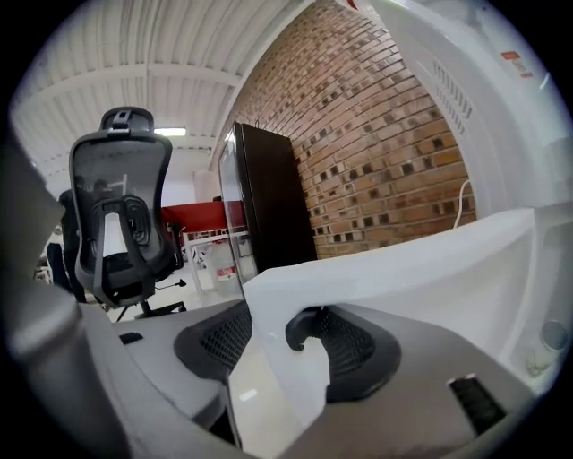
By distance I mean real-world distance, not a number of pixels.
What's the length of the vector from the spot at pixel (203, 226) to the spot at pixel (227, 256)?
354mm

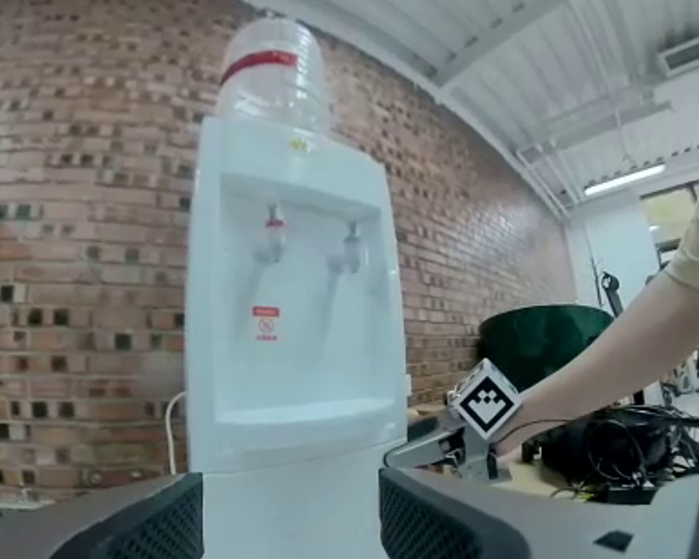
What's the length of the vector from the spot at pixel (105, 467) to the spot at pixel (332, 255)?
754mm

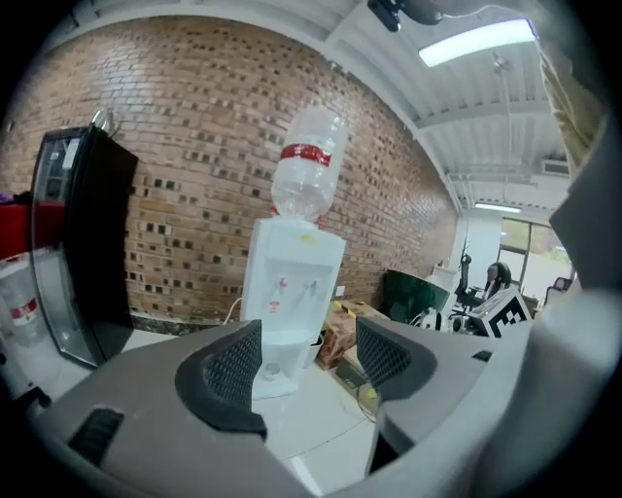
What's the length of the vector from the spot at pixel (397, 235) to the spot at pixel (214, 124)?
1937mm

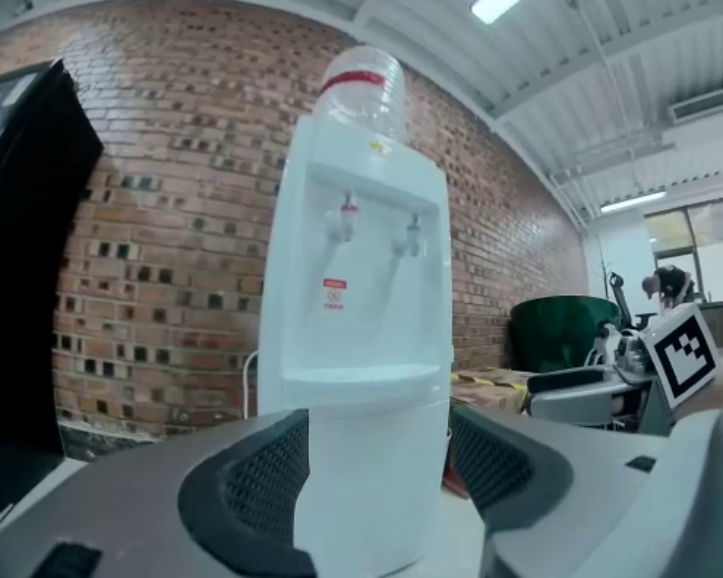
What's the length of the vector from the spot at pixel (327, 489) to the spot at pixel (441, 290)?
365mm

